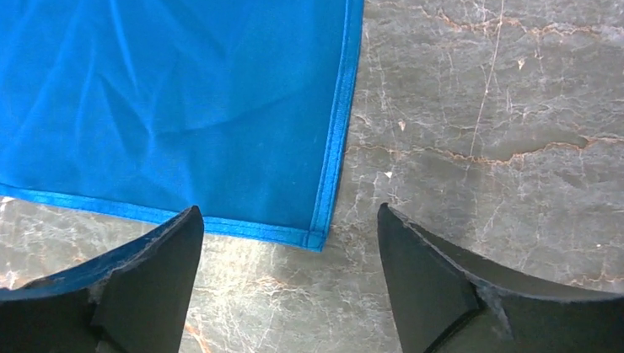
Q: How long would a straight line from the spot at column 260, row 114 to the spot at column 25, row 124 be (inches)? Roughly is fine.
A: 6 inches.
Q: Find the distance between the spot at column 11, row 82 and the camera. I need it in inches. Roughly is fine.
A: 9 inches.
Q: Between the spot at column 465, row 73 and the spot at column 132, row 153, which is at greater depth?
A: The spot at column 132, row 153.
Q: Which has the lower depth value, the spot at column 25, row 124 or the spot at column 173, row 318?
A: The spot at column 173, row 318.
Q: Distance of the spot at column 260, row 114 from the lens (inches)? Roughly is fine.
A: 7 inches.
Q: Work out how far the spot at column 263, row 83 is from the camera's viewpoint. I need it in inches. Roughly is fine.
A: 7 inches.
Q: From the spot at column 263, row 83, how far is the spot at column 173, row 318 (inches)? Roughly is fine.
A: 5 inches.
